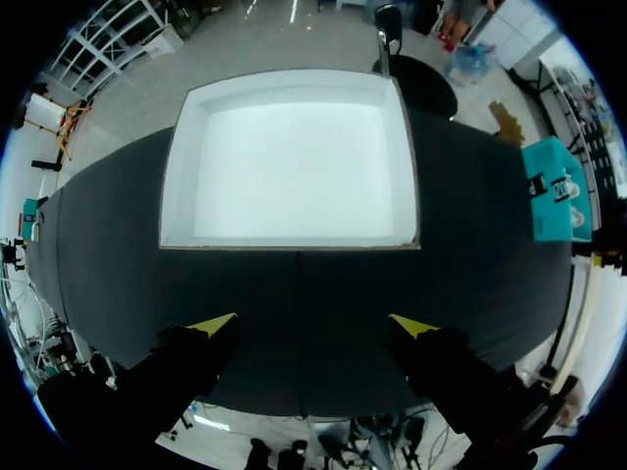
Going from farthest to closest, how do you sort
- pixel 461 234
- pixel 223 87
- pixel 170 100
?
pixel 170 100 → pixel 461 234 → pixel 223 87

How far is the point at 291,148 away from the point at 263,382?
473 millimetres

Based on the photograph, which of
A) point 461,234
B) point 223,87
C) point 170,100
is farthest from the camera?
point 170,100

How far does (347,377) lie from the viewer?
35.1 centimetres

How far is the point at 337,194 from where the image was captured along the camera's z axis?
1.152 ft

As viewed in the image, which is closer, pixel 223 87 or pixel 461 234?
pixel 223 87

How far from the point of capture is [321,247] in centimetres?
25.7

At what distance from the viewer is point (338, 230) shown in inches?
13.77

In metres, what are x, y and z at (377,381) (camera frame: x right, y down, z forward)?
(0.134, 0.300, 0.350)

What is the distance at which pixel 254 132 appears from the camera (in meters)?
0.35

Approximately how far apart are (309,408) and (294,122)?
0.61 meters

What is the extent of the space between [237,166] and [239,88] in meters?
0.16

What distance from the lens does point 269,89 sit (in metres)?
0.31

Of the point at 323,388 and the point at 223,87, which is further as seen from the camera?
the point at 323,388

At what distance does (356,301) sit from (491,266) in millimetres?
340

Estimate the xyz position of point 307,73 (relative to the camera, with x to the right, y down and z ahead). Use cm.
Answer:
(-1.2, -27.7, 26.4)

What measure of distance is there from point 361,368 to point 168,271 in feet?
1.45

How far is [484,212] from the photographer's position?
1.142ft

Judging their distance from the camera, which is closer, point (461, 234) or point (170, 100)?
point (461, 234)

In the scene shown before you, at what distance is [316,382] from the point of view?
351 mm

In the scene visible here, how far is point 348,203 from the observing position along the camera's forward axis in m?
0.35

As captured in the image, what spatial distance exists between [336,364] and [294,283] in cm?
18.6

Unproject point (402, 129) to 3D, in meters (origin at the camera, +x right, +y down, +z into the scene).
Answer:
(0.137, -0.172, 0.269)
